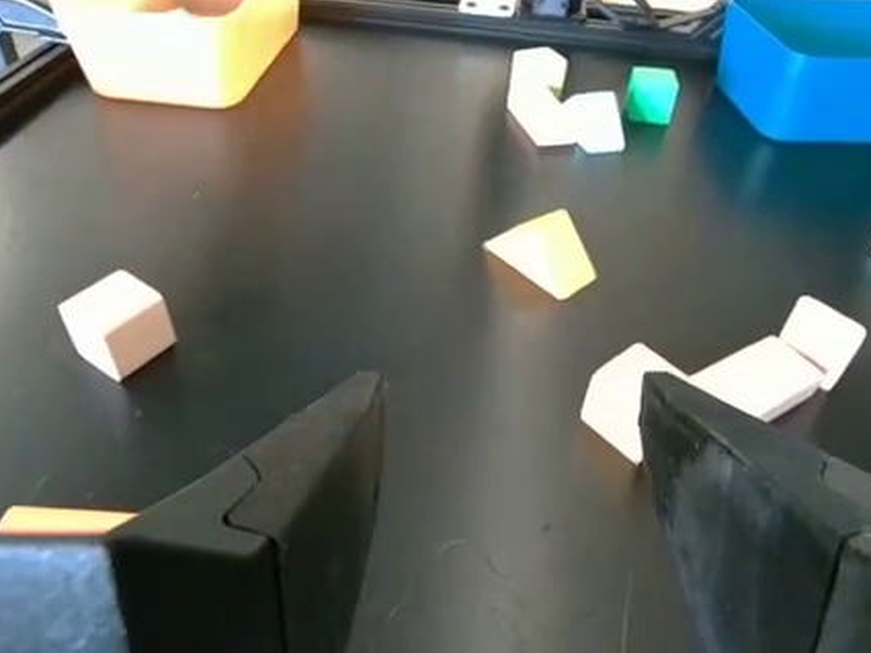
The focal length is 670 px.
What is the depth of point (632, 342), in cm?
32.1
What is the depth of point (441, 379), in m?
0.30
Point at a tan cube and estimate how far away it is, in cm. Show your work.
Location: (119, 318)
Edge pixels: (76, 350), (163, 300)
Apparent span = √((163 - 76)² + (350 - 300)²) = 100 px
Real span ≈ 4.4 cm
Depth = focal length × real span / apparent span = 670 × 4.4 / 100 = 29.5 cm
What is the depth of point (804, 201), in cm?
42.3
